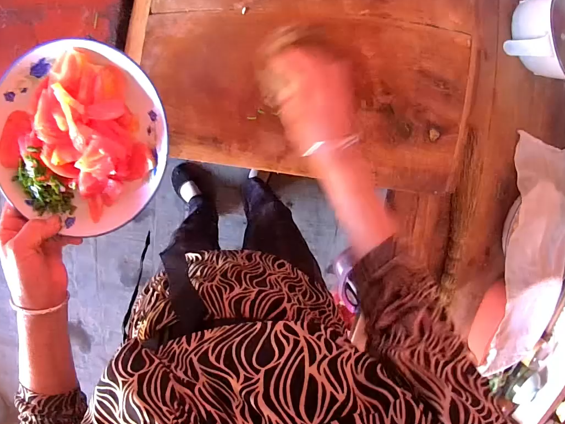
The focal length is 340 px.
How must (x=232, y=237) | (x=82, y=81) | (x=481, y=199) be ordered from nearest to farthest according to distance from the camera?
(x=82, y=81)
(x=481, y=199)
(x=232, y=237)

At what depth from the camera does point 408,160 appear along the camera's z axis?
47.0 cm

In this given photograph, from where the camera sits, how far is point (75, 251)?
4.020ft

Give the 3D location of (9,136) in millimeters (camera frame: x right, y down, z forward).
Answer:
(-260, -69, 243)

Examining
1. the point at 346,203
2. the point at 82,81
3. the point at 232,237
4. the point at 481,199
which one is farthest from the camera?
the point at 232,237

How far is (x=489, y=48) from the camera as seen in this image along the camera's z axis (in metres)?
0.501

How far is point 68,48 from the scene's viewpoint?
0.224 metres

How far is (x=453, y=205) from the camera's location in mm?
577

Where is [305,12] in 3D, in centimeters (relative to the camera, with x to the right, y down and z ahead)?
(3.6, -24.8, 37.7)

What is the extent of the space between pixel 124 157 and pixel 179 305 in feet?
0.546

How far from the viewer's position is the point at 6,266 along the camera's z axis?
0.232m

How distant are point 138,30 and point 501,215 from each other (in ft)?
2.463

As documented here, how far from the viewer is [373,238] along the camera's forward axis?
386 millimetres

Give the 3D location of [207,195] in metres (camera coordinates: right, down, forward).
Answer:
(-0.244, -0.053, 1.102)

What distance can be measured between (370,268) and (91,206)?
0.295m

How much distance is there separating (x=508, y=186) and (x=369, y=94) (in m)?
0.429

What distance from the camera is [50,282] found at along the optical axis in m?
0.255

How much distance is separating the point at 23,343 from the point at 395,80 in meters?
0.550

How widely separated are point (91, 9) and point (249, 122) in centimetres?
25.2

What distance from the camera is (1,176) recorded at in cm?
24.5

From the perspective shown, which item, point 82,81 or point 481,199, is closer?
point 82,81

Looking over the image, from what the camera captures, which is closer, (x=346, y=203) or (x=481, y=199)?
(x=346, y=203)

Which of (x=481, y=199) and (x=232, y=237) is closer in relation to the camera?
(x=481, y=199)
